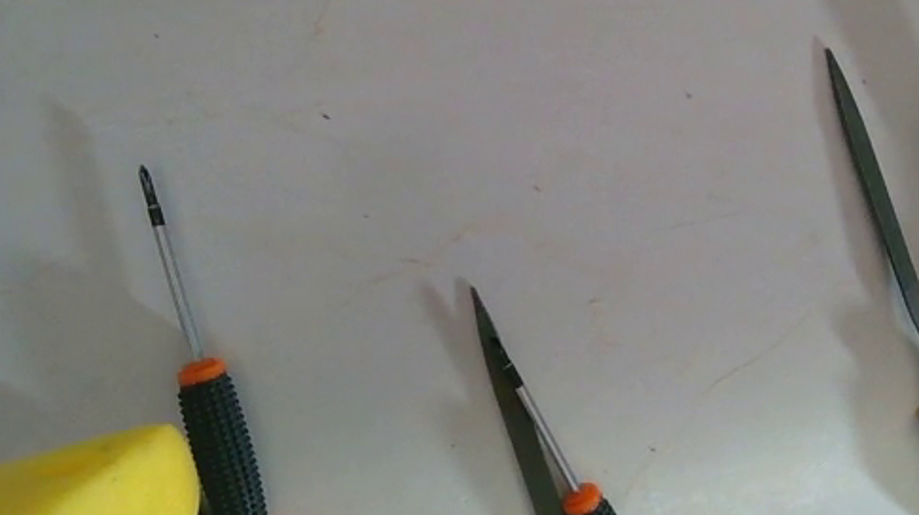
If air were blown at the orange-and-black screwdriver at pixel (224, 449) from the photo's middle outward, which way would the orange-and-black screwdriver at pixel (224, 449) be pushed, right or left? Left.
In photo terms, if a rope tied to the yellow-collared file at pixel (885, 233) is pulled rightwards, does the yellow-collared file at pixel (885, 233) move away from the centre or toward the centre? Away from the centre.
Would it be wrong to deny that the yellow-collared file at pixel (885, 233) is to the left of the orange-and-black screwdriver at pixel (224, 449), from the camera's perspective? No.
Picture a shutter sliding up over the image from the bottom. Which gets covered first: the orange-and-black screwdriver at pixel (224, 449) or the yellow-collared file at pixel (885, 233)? The orange-and-black screwdriver.
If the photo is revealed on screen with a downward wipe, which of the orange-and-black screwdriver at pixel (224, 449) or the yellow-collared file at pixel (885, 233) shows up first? The yellow-collared file.
